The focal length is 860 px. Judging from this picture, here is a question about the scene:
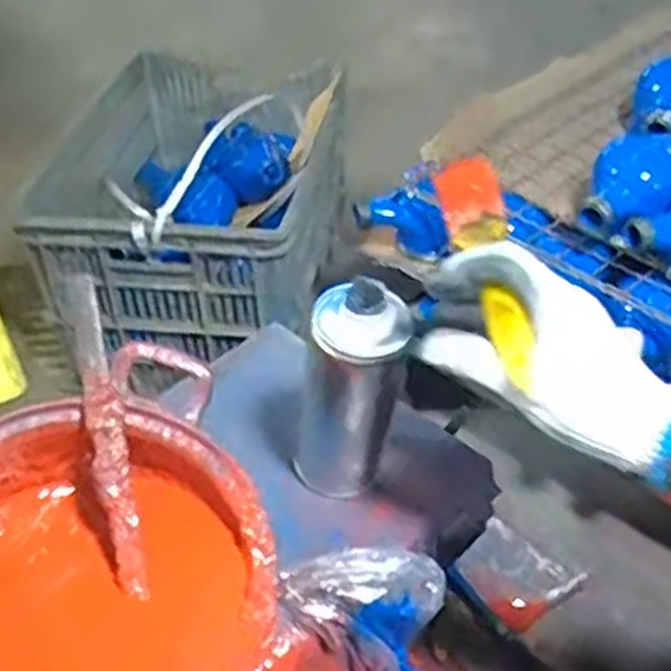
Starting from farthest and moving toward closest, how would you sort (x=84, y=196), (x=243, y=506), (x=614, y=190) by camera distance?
(x=84, y=196), (x=614, y=190), (x=243, y=506)

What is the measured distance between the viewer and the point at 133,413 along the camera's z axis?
55.1 centimetres

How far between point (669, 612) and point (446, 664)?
242mm

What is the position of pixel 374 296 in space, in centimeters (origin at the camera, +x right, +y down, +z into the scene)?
(2.4, -2.4, 53.5)

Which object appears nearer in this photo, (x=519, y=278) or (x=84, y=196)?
(x=519, y=278)

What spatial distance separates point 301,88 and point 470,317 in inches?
33.65

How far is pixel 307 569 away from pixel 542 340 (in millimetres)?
223

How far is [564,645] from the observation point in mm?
800

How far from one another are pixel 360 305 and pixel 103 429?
0.573 feet

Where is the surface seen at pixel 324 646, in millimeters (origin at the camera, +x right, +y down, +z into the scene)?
(-7, 195, 536)

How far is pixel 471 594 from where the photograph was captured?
33.09 inches

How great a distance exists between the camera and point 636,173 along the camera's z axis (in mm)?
768

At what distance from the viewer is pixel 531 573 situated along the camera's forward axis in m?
0.882

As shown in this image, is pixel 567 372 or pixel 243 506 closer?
pixel 567 372

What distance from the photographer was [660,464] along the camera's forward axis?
419 mm

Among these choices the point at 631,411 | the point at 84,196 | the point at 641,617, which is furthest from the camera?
the point at 84,196

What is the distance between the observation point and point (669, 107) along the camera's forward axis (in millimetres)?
881

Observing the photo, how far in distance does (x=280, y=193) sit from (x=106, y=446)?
2.174 ft

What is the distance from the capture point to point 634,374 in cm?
44.8

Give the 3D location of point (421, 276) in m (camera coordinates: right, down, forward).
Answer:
(0.093, -0.063, 0.925)

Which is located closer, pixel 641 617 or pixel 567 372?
pixel 567 372

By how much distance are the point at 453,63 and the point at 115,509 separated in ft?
5.099

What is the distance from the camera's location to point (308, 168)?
3.669 feet
